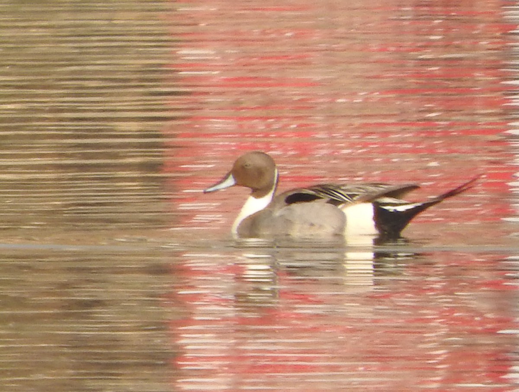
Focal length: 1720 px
So how far away from us is the male duck at (x=320, y=205) in this picture?
9.9 feet or so.

